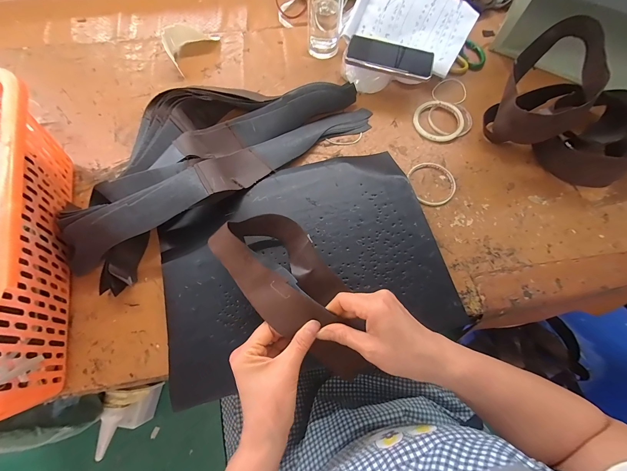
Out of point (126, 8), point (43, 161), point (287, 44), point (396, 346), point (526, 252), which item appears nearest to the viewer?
point (396, 346)

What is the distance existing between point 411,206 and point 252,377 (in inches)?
13.42

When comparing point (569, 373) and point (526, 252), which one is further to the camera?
point (569, 373)

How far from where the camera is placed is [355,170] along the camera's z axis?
47.5 cm

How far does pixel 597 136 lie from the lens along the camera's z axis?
0.506 m

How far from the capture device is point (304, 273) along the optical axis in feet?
1.256

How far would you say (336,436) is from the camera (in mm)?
374

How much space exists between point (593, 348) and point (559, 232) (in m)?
0.926

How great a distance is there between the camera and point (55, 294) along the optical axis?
0.361 metres

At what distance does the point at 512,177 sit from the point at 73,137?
805 mm

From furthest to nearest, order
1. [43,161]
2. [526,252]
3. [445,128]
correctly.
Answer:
[445,128] → [526,252] → [43,161]

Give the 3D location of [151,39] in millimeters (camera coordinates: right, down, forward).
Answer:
(-364, -439, 612)

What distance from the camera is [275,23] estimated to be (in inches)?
26.72

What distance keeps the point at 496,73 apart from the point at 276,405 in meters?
0.731

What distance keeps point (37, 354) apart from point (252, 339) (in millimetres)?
254

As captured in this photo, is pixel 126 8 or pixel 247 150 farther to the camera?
pixel 126 8

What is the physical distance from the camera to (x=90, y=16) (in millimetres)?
658

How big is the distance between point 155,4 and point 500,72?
0.843 meters

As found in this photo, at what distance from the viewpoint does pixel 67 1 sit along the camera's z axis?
0.661 metres

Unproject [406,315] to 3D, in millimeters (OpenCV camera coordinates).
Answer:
(95, 82, 279)

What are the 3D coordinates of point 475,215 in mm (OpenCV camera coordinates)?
(279, -35, 469)

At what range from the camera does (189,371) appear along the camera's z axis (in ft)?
1.159

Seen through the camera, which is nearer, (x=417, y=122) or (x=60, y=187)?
(x=60, y=187)
